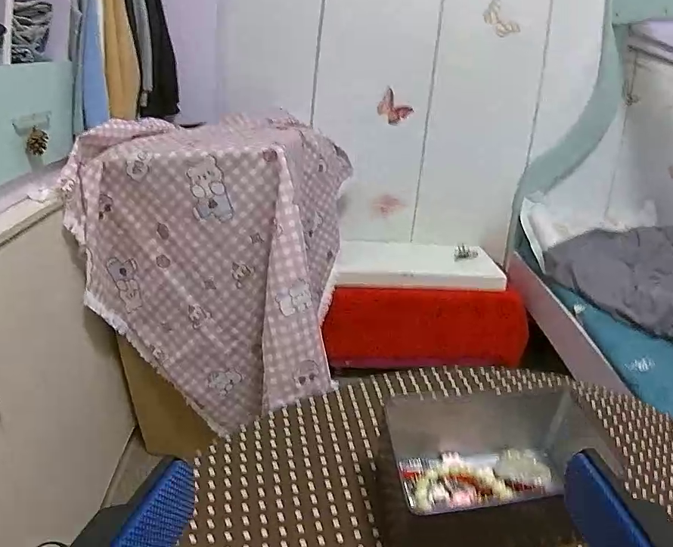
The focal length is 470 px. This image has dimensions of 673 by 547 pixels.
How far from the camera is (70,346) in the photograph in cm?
85.9

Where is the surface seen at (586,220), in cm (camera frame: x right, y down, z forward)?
(93.0, -22.1, 157.5)

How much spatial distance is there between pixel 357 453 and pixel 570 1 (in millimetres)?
1717

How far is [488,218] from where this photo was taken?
167.2cm

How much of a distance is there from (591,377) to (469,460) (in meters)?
0.932

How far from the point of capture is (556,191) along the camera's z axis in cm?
159.9

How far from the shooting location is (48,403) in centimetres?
75.6

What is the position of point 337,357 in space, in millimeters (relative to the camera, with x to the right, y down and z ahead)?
(3, 268, 1486)

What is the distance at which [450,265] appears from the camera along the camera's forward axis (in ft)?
4.943

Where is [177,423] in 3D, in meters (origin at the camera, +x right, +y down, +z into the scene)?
(-0.420, 0.376, 1.119)

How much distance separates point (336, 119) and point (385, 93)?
18.5 cm

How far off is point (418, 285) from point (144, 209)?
0.861 m

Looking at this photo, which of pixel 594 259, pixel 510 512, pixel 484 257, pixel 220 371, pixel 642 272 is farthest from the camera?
pixel 484 257

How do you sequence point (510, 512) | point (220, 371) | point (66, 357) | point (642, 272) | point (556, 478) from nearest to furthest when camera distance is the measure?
1. point (510, 512)
2. point (556, 478)
3. point (66, 357)
4. point (220, 371)
5. point (642, 272)

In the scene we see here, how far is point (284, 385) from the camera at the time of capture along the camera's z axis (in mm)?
930

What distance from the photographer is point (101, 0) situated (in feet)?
2.939

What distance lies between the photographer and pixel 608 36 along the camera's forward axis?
1352mm

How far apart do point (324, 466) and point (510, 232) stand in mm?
1548

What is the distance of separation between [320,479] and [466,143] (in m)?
1.475

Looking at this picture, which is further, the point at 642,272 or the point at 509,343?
the point at 509,343

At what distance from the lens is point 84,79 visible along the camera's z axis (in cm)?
92.7

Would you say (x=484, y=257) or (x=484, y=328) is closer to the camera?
(x=484, y=328)

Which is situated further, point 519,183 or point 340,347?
point 519,183
